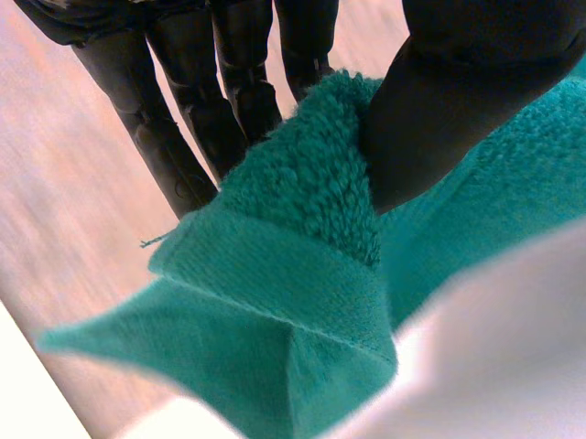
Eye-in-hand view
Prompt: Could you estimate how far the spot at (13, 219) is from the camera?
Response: 21.3 inches

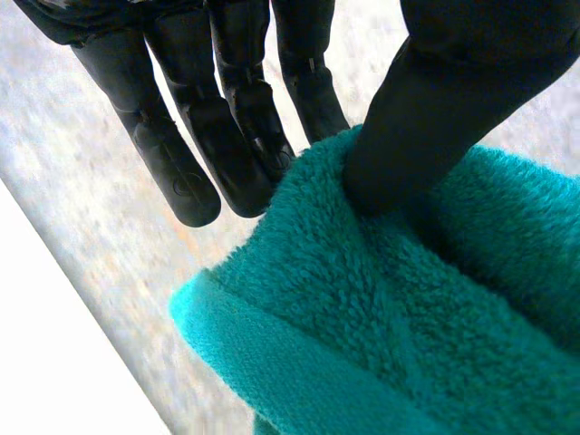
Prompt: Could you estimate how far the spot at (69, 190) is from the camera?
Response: 27.2 inches

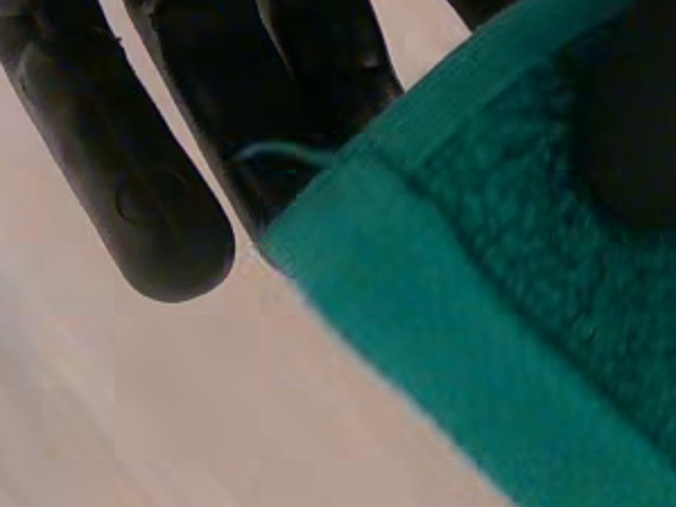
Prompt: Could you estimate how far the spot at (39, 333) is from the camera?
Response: 23.0 inches

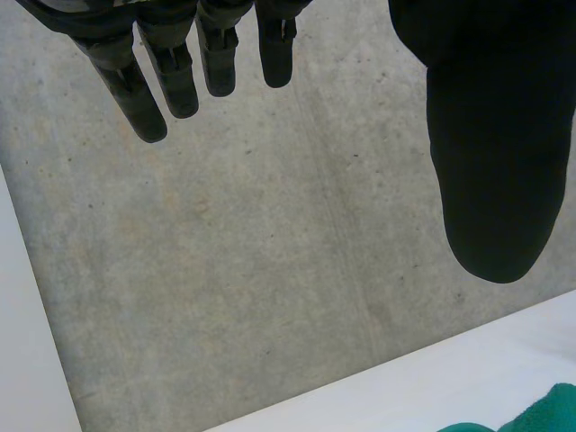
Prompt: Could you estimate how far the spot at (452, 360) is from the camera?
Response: 25.7 inches

